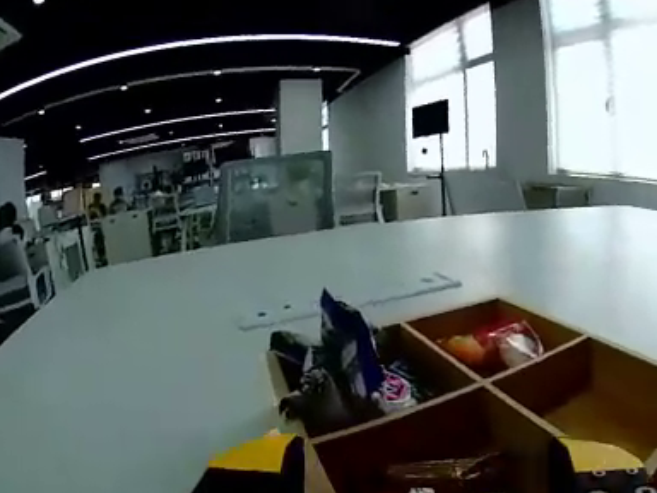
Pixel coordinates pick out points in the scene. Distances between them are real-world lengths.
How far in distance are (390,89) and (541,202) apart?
10.521 ft

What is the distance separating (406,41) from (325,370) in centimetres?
473.8

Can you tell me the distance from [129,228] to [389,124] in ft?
13.073

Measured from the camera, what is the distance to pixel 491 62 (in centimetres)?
286.9

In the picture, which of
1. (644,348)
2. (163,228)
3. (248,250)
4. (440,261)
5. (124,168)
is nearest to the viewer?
(644,348)

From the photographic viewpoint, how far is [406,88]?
14.072 feet

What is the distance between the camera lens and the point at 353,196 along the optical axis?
3322mm

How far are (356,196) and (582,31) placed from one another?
2446mm

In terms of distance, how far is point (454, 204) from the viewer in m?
1.453

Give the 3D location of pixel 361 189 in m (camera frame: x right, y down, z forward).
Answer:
(0.300, -0.532, 3.308)

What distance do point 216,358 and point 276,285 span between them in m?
0.225

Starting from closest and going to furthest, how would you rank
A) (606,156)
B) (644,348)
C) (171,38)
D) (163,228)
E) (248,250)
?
(644,348) → (248,250) → (606,156) → (171,38) → (163,228)

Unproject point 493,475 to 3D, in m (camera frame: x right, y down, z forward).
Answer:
(0.075, 0.112, 0.135)

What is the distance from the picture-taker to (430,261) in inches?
23.54

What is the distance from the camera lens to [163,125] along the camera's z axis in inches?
226.22

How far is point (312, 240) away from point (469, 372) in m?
0.727

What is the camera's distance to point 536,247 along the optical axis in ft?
2.094

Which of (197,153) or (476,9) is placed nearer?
(476,9)

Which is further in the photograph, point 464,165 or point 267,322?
point 464,165

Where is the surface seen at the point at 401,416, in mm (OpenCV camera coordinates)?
(31, 80, 152)

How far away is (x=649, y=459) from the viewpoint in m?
0.080

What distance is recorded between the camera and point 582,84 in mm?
1973
